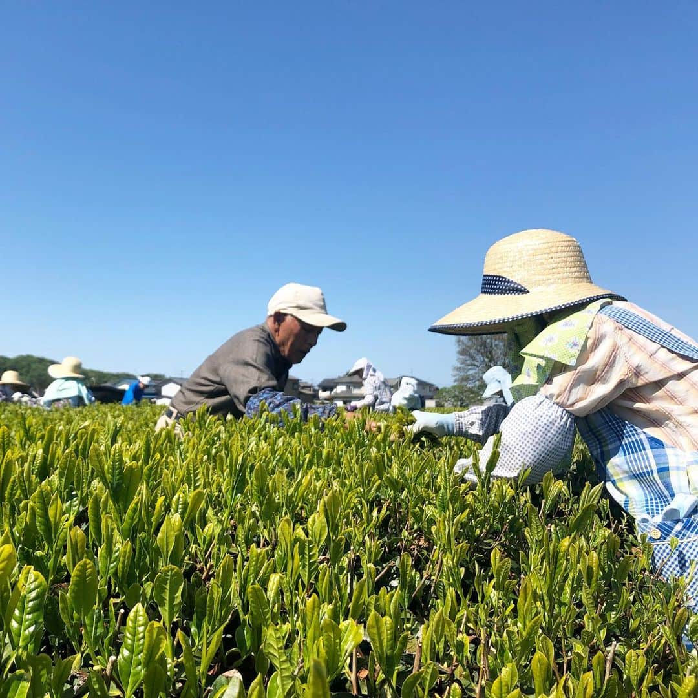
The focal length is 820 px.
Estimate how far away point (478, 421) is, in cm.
225.0
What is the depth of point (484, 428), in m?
2.250
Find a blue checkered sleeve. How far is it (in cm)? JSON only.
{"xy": [286, 404], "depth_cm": 264.1}
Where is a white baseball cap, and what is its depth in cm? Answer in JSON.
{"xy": [304, 306], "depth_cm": 302.5}
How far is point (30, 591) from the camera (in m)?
1.312
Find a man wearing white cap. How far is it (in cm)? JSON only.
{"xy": [259, 361], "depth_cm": 277.6}
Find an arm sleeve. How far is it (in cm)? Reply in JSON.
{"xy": [528, 441], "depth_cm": 187.1}
